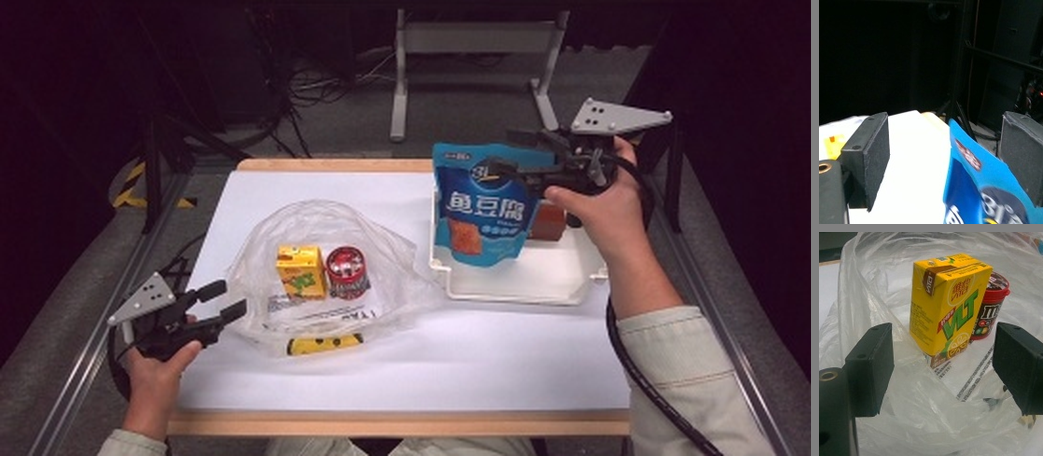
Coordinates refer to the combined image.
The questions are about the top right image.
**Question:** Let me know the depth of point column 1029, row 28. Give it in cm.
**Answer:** Approx. 133.3 centimeters

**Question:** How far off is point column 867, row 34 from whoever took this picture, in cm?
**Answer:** Approx. 120.8 centimeters

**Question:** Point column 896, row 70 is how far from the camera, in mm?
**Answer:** Approx. 1421 millimeters

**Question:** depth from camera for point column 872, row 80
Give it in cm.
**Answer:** Approx. 136.7 centimeters

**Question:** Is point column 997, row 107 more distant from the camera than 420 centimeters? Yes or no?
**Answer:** No

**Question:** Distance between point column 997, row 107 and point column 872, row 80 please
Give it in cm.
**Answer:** Approx. 103.4 centimeters

